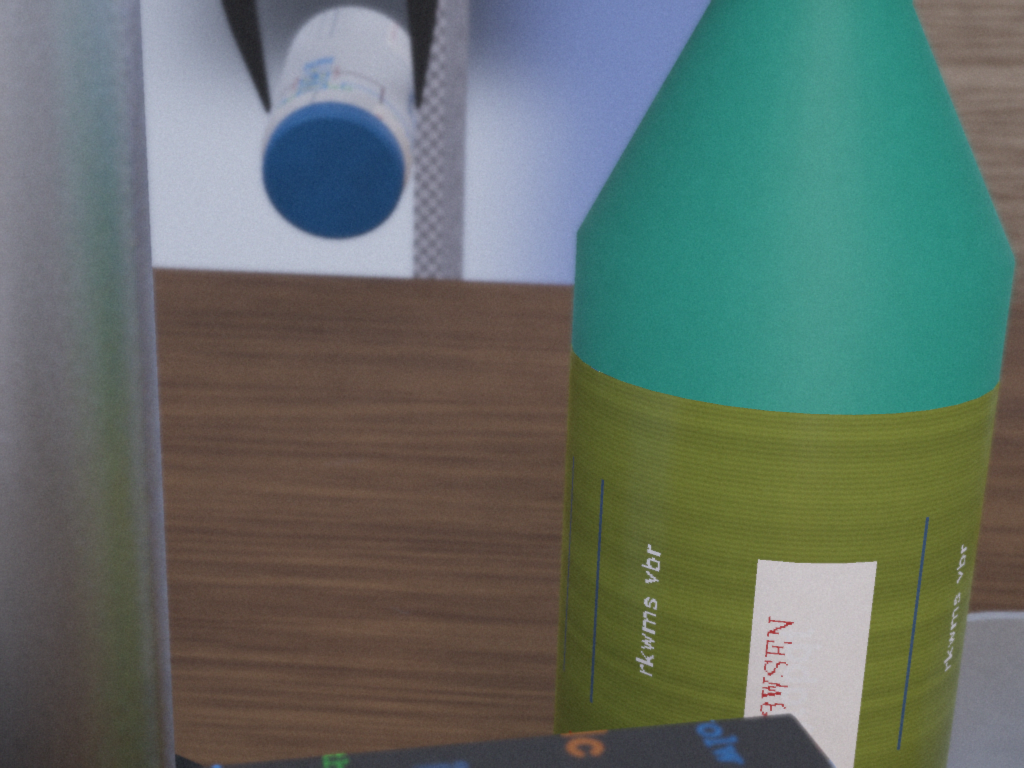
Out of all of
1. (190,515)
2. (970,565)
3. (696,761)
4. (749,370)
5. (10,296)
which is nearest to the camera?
(696,761)

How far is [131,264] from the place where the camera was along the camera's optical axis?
14.2 cm

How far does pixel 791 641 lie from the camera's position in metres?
0.17

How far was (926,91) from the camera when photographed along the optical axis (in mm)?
165

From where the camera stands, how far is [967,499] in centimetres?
17.3

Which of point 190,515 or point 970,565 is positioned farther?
point 190,515

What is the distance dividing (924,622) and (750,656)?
0.02 meters

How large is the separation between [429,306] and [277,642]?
35.0 cm

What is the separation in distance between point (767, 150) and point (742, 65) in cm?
1.2

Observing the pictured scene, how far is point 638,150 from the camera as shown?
174 mm

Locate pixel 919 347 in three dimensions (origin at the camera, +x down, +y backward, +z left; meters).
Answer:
(-0.004, -0.160, -0.049)

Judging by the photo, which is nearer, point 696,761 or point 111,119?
point 696,761

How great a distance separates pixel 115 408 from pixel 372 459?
0.28 m

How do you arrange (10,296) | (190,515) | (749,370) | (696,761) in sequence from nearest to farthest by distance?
1. (696,761)
2. (10,296)
3. (749,370)
4. (190,515)

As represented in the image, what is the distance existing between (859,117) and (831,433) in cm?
3.8

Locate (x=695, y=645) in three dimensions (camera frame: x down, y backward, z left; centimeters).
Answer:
(3.4, -17.2, -2.4)

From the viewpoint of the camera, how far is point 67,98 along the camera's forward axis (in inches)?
5.09

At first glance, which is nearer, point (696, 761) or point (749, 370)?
point (696, 761)

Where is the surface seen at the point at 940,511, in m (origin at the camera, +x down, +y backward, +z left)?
(0.016, -0.169, -0.055)

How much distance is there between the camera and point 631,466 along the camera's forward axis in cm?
17.2

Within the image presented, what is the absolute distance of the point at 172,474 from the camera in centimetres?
40.7

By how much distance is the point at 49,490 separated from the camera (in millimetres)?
137

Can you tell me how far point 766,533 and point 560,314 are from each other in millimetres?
470
